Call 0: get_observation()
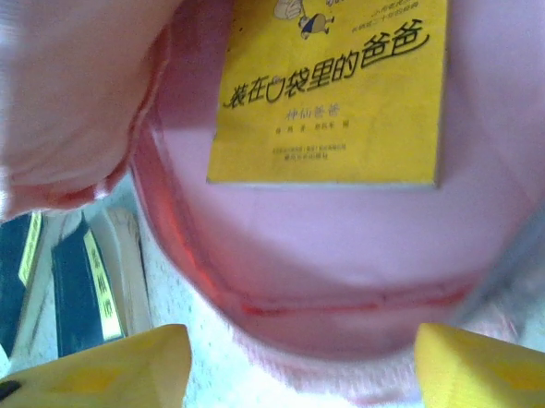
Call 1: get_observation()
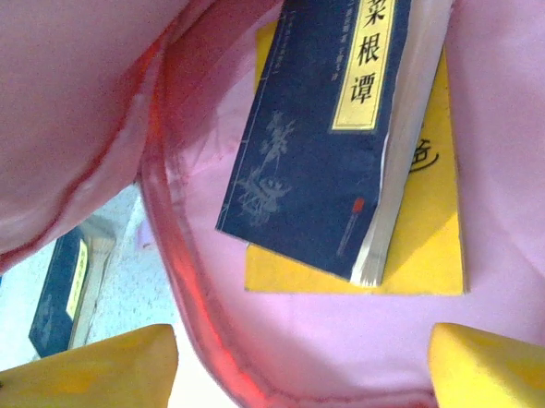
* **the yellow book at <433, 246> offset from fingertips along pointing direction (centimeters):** 8.4
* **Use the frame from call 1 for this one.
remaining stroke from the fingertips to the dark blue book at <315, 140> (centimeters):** 13.8
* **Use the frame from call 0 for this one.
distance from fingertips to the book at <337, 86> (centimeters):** 14.3
